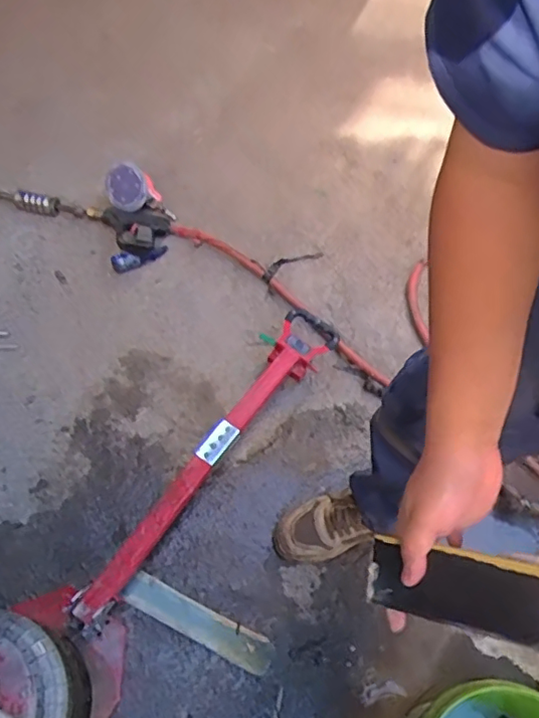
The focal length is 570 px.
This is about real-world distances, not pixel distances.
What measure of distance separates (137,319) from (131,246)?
0.184 m

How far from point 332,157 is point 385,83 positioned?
46.5 centimetres

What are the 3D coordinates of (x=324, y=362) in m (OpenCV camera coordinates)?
(0.123, 0.008, 1.267)

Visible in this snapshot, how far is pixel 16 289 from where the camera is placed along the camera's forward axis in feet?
3.896

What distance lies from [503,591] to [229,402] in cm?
75.7

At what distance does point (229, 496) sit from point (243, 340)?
1.120ft

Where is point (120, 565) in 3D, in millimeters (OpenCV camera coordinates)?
(-244, 338, 926)

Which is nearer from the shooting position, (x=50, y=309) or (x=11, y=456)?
(x=11, y=456)

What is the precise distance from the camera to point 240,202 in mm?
1489

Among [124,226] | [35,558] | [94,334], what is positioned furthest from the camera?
[124,226]

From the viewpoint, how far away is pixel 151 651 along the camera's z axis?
2.997ft

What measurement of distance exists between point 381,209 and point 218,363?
695mm

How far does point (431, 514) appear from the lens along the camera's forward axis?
440 millimetres

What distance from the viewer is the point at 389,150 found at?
1769 millimetres

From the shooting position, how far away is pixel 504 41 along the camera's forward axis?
0.315 m

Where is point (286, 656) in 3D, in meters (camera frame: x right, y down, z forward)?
(0.028, 0.500, 0.952)

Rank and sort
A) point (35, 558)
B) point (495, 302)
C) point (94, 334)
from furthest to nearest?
point (94, 334) → point (35, 558) → point (495, 302)

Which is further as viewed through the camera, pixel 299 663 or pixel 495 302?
pixel 299 663

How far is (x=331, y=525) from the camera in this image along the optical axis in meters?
1.020

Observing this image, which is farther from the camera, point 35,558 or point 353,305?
point 353,305

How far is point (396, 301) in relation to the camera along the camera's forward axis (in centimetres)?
137.8

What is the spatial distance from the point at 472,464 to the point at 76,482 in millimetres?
782

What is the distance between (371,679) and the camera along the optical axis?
3.149ft
